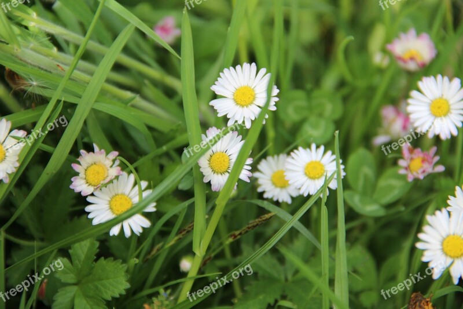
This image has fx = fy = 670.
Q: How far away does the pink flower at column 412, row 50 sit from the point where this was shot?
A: About 27.3 cm from the camera.
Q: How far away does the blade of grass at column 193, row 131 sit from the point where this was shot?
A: About 20.9 cm from the camera.
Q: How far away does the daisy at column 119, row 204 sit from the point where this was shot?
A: About 21.6 cm from the camera.
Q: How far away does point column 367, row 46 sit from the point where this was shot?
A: About 31.4 cm from the camera.
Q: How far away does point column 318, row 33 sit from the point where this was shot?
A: About 32.2 cm from the camera.
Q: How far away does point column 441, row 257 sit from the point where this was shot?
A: About 20.8 cm from the camera.
